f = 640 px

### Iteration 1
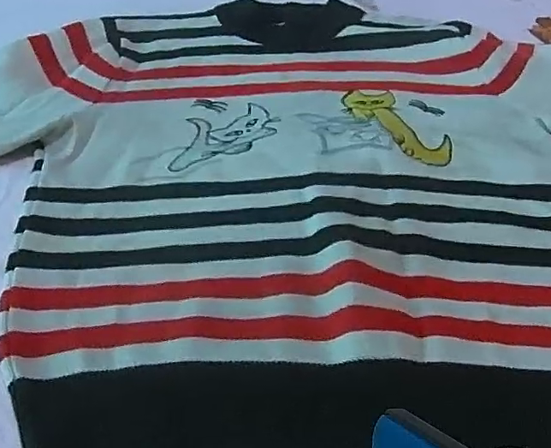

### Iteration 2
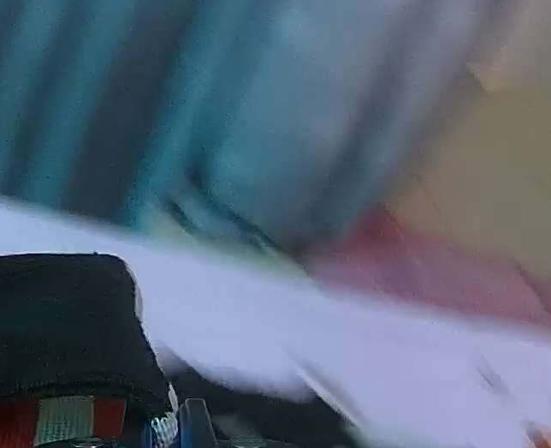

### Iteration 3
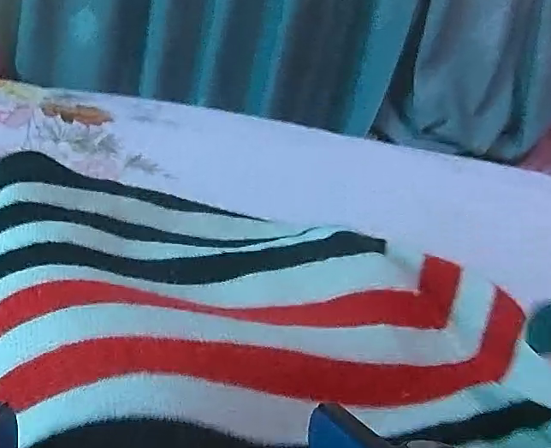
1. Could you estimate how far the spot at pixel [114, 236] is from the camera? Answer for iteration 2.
482 millimeters
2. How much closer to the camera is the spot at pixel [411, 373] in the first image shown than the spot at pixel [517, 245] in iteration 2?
1700 millimeters
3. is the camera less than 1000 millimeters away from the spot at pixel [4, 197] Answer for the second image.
No
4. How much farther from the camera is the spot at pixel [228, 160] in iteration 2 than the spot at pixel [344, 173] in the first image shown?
1032 millimeters
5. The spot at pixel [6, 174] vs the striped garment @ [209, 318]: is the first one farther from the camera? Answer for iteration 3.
Yes
